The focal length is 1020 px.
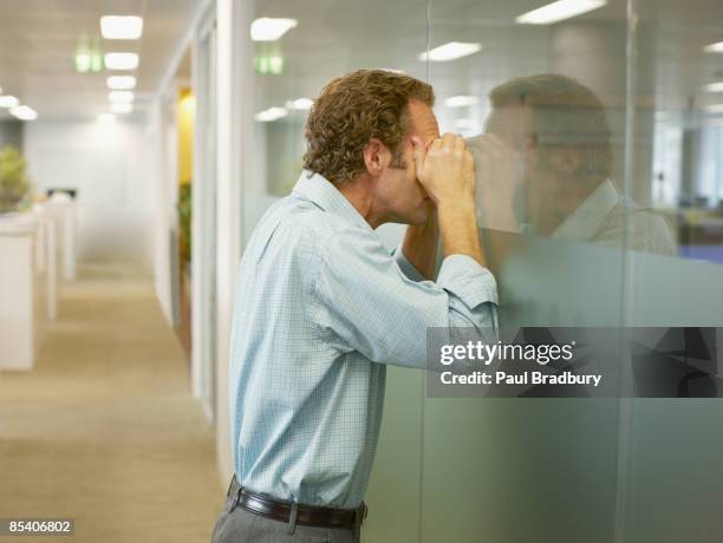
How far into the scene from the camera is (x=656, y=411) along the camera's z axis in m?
1.58

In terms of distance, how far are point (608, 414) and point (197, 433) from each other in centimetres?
516

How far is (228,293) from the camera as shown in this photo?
5.07 metres

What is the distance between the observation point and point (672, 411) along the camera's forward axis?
1.53 meters

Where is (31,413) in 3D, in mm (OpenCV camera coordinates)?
(-2293, 988, 7070)

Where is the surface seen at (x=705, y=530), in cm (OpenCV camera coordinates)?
(50, 37, 146)

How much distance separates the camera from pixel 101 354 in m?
9.52

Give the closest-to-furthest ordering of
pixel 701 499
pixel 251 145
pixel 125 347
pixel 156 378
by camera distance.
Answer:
pixel 701 499
pixel 251 145
pixel 156 378
pixel 125 347

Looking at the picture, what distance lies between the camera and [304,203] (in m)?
1.80

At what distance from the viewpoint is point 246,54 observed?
4789 mm

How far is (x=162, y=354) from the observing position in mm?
9656

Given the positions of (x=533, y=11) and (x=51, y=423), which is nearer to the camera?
(x=533, y=11)

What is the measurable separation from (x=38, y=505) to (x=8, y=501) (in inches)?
6.9

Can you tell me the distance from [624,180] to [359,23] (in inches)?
64.9

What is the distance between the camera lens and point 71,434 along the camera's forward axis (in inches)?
254

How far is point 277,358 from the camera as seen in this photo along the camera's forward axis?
1752 mm

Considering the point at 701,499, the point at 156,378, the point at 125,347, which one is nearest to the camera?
the point at 701,499

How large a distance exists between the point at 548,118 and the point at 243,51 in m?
3.17

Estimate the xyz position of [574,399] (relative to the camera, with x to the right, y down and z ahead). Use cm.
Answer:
(38, 23, 183)

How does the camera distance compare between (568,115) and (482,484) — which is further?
(482,484)

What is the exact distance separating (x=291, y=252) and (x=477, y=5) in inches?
31.6

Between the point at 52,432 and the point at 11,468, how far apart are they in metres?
0.82

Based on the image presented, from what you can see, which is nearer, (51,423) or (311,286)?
(311,286)
